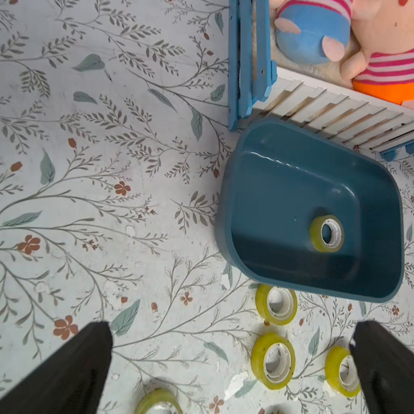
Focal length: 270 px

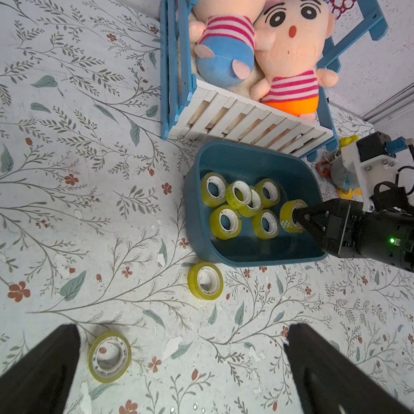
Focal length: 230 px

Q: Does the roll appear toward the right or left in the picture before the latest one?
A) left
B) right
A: B) right
